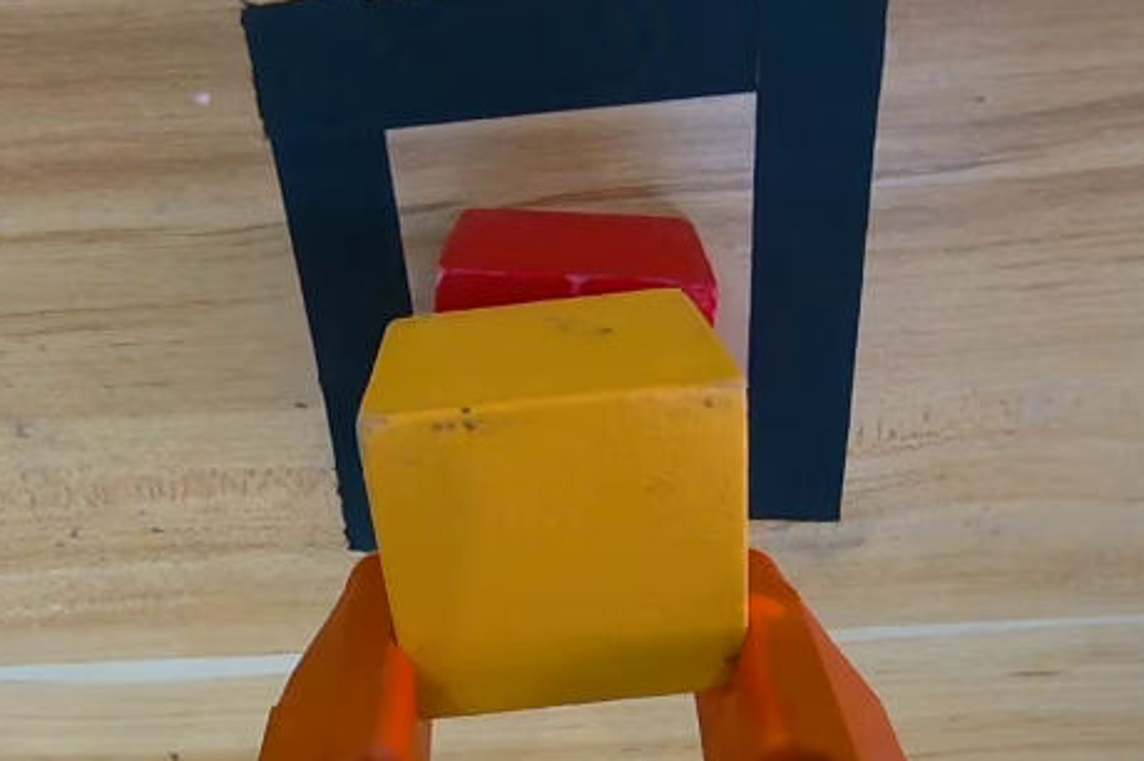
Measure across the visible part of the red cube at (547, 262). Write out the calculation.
True size ≈ 3.9 cm
Opposite edges: (441, 257), (711, 270)
Size in the image = sqrt((711 - 441)^2 + (270 - 257)^2) = 270 px
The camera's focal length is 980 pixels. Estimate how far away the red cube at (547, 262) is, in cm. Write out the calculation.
Distance = focal length * true size / size in the image = 980 * 3.9 / 270 = 14.2 cm
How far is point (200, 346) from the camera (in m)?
0.186
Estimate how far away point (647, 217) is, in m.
0.169
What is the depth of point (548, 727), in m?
0.231
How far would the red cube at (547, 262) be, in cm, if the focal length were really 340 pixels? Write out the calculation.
Distance = focal length * true size / size in the image = 340 * 3.9 / 270 = 4.9 cm
